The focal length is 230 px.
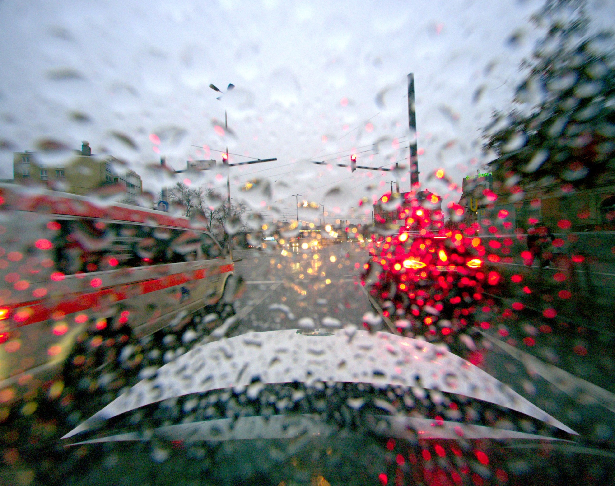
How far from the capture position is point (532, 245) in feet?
32.3

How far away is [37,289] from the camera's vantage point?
1984 millimetres

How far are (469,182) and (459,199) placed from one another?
93 cm

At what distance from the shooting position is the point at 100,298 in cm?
246

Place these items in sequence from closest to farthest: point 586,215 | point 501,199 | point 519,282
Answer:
point 519,282 < point 586,215 < point 501,199

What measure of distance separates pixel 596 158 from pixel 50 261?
8.54 m

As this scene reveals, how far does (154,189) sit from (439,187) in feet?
49.1

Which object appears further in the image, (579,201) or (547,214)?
(547,214)

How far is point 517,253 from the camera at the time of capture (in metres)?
14.7

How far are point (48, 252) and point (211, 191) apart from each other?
11.4 metres

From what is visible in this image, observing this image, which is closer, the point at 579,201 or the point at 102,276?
the point at 102,276

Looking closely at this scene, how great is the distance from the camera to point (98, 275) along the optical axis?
2.48m

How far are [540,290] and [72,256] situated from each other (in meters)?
9.38

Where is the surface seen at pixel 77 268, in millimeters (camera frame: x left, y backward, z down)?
(2401, -2356, 269)

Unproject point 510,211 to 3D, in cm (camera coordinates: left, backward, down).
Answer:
(-1866, -2162, -276)

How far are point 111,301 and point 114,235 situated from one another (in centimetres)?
73

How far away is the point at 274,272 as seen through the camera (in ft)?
38.5

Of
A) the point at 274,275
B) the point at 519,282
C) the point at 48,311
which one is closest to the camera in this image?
the point at 48,311

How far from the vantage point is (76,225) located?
2396 mm

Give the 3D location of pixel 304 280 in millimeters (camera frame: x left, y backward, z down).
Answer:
(297, -9231, 1536)

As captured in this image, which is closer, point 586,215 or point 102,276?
point 102,276

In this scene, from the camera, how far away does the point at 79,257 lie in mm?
2357

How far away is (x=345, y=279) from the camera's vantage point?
9.34m
